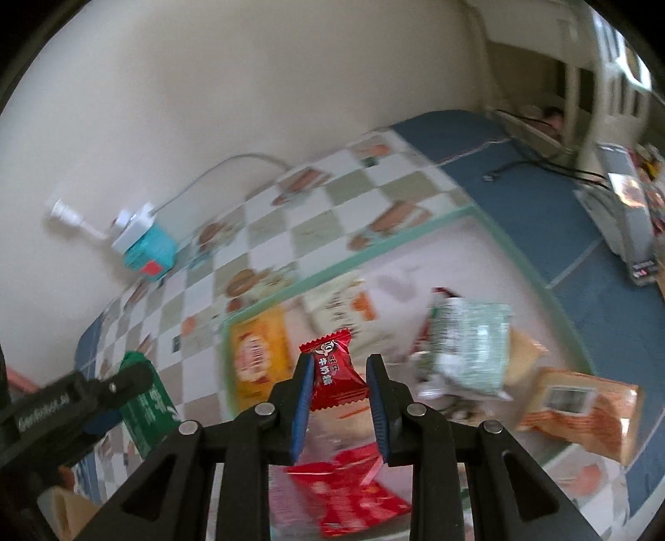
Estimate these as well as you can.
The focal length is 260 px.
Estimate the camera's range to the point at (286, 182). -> 0.399 metres
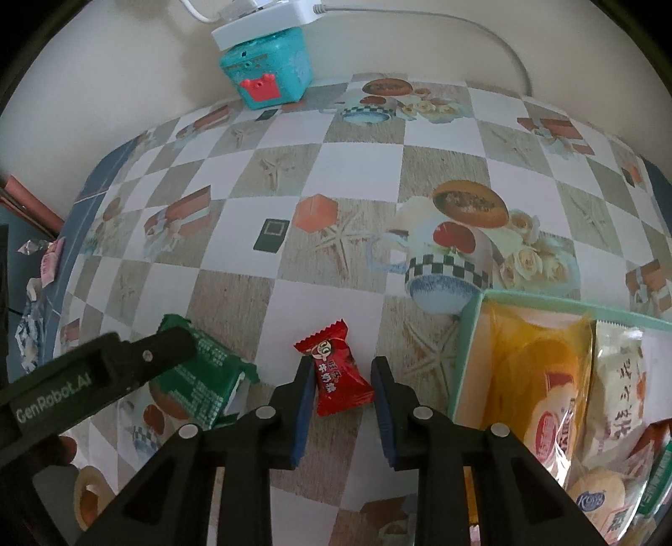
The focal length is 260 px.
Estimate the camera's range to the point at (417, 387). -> 0.122 metres
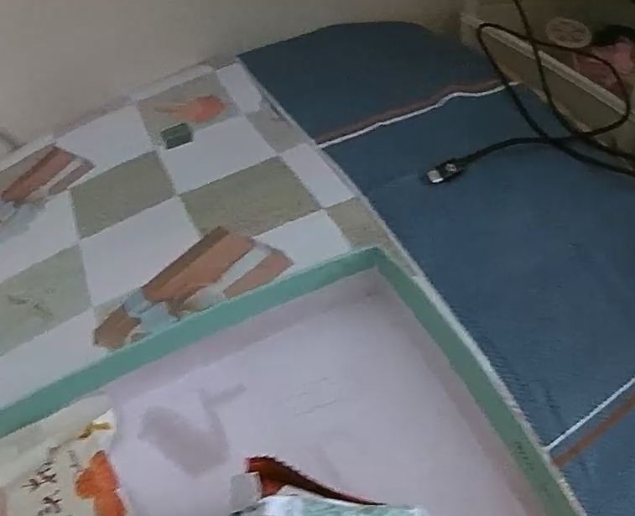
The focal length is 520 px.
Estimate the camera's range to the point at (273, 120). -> 0.352 metres
